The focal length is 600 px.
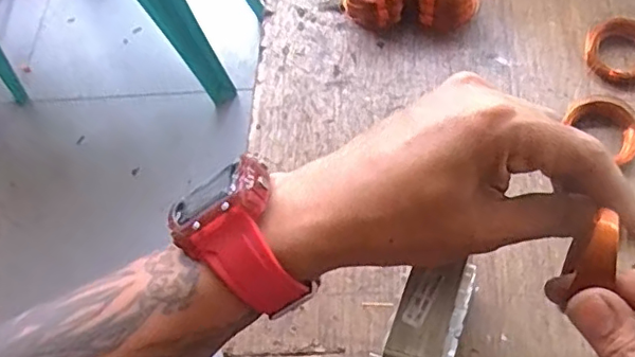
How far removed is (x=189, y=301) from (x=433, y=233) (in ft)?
0.333

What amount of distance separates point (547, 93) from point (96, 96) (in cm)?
120.4

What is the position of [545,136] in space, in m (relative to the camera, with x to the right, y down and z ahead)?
(0.088, -0.017, 0.224)

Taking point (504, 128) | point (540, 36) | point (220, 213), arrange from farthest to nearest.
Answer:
point (540, 36)
point (220, 213)
point (504, 128)

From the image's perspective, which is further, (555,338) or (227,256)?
(555,338)

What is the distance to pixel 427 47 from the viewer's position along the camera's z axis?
458 millimetres

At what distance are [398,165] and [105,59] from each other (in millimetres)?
1349

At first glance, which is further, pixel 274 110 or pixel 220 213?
pixel 274 110

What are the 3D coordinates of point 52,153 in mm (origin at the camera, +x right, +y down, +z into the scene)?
(-555, -50, 1416)

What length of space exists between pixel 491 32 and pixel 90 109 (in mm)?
1126

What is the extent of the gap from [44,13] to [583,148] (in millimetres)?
1561

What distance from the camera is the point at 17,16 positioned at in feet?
5.224

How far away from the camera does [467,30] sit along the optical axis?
0.456 metres

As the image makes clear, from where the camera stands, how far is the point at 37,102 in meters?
1.461

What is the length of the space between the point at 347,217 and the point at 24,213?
129.7 cm

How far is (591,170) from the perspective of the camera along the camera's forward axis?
0.229 metres

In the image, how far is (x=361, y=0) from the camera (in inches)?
18.24

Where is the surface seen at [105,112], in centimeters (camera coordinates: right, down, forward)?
(-43.7, -13.5, 138.6)

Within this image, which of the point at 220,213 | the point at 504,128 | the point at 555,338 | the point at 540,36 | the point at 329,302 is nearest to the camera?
the point at 504,128

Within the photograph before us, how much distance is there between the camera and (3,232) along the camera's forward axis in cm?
136.0

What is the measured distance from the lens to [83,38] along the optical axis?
4.925 ft

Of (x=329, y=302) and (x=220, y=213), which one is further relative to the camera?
(x=329, y=302)

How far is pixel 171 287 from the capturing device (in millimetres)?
250
